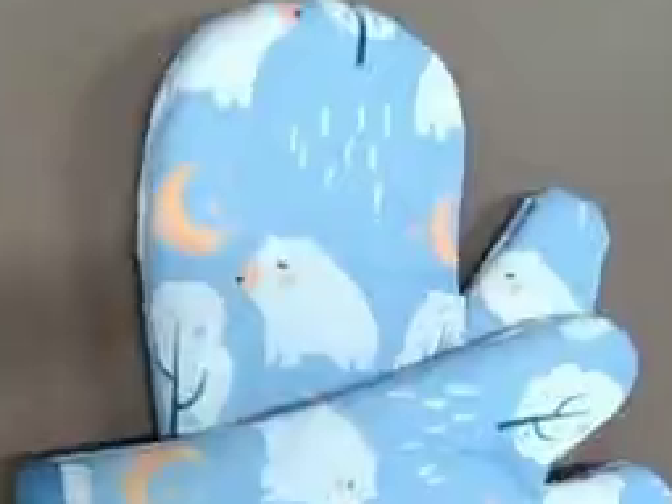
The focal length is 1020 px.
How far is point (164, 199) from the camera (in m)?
0.28
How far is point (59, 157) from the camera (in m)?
0.28
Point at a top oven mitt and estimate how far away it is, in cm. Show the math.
Pixel: (304, 149)
Edges: (274, 0), (394, 368)
Size in the image = √((394 − 274)² + (368 − 0)²) = 387 px
Actual size ≈ 11.6 cm
Distance from the camera = focal length × actual size ÷ size in the image = 1020 × 11.6 ÷ 387 = 30.6 cm
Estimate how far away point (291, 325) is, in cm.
30.5
